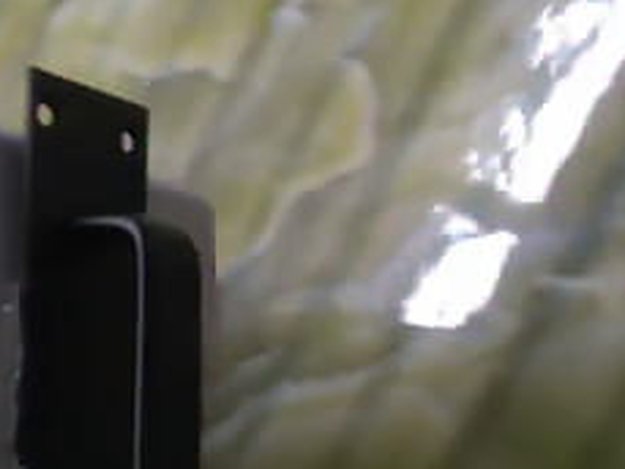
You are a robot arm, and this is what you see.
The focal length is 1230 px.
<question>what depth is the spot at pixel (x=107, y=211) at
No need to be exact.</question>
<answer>The camera is 29 centimeters from the spot at pixel (x=107, y=211).</answer>
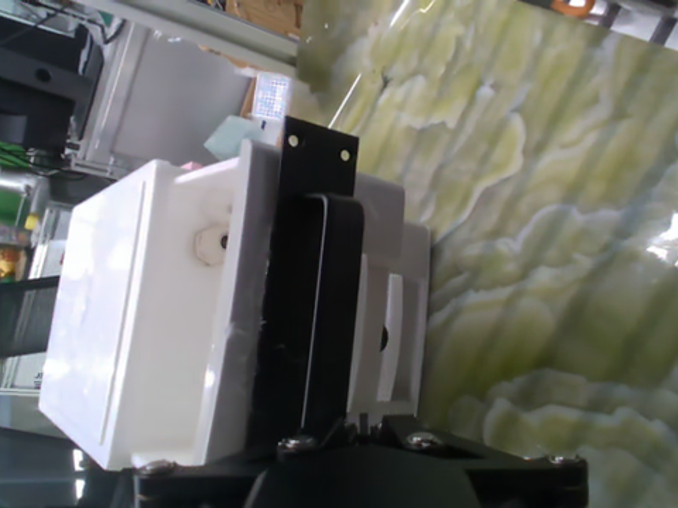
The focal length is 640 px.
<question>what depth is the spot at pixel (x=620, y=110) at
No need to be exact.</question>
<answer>The camera is 34 centimeters from the spot at pixel (x=620, y=110).</answer>
